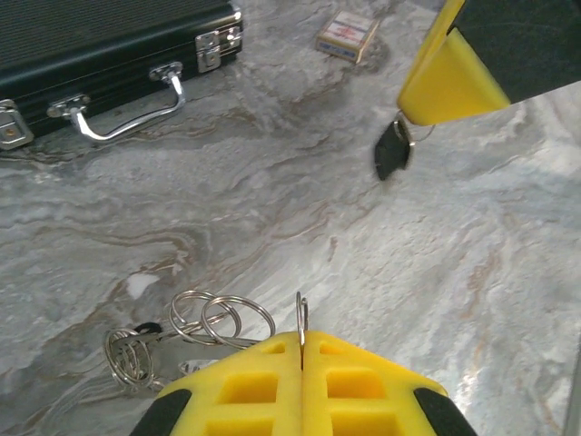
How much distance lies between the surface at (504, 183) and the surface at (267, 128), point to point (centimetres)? approx 25 cm
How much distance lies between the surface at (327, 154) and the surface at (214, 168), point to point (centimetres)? approx 11 cm
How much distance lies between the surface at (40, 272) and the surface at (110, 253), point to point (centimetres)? approx 5 cm
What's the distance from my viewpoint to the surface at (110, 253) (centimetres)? Looks like 27 cm.
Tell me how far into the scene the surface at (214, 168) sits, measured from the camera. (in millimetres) 325 mm.
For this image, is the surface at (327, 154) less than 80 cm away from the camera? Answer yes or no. Yes.
